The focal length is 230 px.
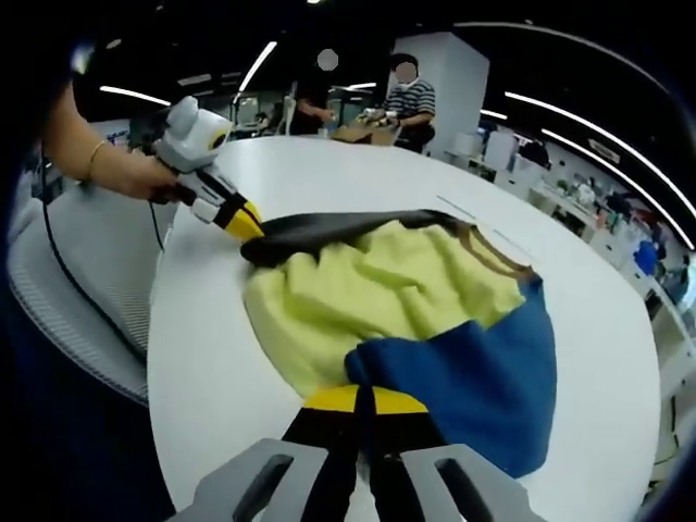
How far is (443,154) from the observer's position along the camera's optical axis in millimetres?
2583

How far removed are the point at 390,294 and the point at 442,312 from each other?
4.9cm

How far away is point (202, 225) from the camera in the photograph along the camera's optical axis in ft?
0.969

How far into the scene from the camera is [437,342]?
0.139 meters

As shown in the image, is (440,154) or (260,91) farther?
(260,91)

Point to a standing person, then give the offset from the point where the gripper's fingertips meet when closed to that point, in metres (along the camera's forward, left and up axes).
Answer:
(408,103), offset (1.212, -0.355, 1.358)

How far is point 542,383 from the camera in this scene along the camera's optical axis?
0.123 metres

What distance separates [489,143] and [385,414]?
2.784 meters

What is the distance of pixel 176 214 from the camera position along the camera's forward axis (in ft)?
1.082

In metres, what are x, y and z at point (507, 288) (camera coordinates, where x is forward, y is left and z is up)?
(0.197, -0.148, -0.011)

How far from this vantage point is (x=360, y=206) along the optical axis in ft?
1.288

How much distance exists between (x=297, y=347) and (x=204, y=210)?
18.4 centimetres

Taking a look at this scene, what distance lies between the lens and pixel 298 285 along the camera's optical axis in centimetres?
17.9

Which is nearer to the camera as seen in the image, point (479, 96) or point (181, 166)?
point (181, 166)

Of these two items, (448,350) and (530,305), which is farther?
(530,305)

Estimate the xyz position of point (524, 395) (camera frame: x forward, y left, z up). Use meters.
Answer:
(0.113, -0.114, -0.081)

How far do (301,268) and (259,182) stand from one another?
380 millimetres

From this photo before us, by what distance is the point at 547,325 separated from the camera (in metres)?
0.169
